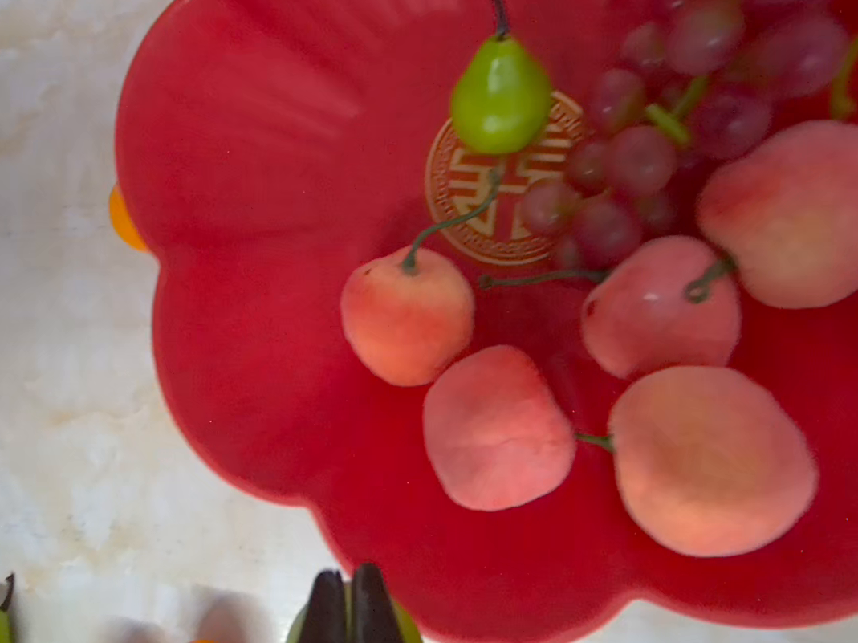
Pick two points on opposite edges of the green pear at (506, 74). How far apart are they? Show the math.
Real size ≈ 2.6 cm
Opposite edges: (469, 63), (552, 89)
Apparent size = sqrt((552 - 469)^2 + (89 - 63)^2) = 87 px
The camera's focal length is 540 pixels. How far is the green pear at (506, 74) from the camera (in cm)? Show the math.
Depth = focal length * real size / apparent size = 540 * 2.6 / 87 = 16.1 cm
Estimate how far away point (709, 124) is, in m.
0.138
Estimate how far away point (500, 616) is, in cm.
14.2
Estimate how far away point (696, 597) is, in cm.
12.7
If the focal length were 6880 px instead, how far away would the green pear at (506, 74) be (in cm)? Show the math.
Depth = focal length * real size / apparent size = 6880 * 2.6 / 87 = 205.6 cm
